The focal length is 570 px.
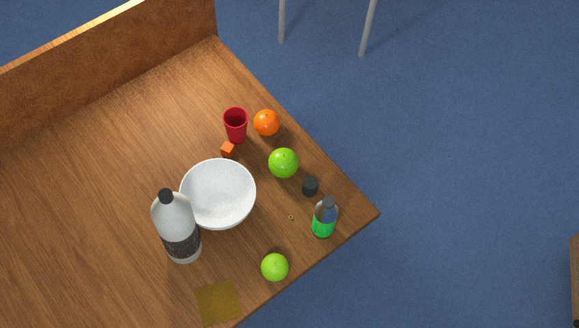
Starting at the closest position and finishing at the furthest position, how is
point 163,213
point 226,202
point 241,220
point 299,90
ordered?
point 163,213 → point 241,220 → point 226,202 → point 299,90

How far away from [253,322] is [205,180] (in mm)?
790

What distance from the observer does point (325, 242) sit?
145.3 cm

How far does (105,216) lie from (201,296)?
0.330 m

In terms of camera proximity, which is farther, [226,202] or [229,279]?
[226,202]

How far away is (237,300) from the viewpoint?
137.3 cm

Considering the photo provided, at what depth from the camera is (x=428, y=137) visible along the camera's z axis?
2.470 metres

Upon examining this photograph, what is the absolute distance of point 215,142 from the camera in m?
1.579

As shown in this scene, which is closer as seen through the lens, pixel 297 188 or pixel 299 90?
pixel 297 188

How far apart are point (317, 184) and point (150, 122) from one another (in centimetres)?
50.8

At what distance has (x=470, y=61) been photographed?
267.4 cm

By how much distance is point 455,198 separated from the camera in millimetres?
2338

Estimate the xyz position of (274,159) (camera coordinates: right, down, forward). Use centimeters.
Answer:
(-3.8, -1.2, 148.3)

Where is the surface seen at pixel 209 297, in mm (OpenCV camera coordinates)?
(-193, 320, 1374)

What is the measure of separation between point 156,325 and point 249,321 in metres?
0.777

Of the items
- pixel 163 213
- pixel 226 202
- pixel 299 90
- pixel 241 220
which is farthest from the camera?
pixel 299 90

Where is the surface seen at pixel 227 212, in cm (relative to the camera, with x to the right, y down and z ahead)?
(-16.0, 12.6, 147.7)

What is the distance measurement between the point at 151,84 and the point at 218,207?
0.445 m

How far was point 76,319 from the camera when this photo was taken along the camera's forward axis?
134.1 cm

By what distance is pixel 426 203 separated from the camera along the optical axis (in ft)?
7.616

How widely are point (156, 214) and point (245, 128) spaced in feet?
1.345

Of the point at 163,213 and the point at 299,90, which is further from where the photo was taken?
the point at 299,90

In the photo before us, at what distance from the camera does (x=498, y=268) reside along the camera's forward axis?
7.231ft
